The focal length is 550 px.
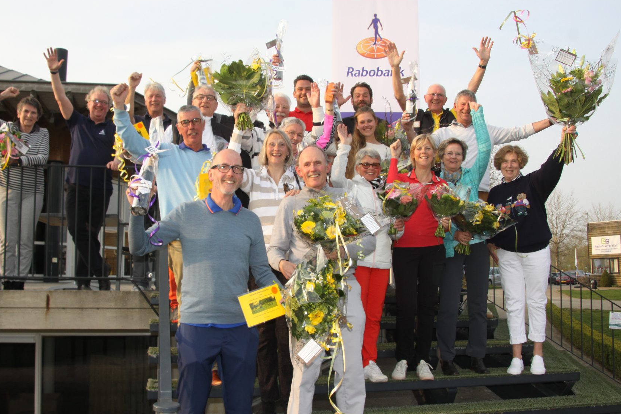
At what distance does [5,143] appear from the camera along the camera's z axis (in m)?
5.29

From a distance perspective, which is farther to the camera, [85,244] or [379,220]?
[85,244]

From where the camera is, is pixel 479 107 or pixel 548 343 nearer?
pixel 479 107

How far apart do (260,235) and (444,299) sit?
1869 millimetres

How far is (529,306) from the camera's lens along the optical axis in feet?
15.0

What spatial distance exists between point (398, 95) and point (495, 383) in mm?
2945

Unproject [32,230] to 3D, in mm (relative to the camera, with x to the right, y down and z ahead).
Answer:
(-2823, 240, 5518)

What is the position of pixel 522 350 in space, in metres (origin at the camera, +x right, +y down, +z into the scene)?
(1.91, 1.29, 4.95)

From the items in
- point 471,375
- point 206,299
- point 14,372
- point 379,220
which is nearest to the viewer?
point 206,299

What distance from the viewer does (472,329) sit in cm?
454

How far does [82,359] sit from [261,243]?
444 cm

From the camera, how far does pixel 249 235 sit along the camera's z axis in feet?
10.3

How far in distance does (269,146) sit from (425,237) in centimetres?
145

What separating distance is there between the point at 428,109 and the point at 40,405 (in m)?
5.46

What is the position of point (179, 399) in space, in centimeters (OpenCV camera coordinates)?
(-71, 104, 295)

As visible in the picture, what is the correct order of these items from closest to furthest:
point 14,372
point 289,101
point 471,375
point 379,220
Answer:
point 379,220
point 471,375
point 289,101
point 14,372

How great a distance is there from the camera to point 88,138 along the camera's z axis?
5.37 meters

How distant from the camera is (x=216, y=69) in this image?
4160 millimetres

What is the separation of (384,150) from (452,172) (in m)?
0.61

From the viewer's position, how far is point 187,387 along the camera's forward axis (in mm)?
2913

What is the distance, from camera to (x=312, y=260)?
10.3 feet

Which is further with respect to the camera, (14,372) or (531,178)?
(14,372)

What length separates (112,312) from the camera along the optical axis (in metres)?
5.28
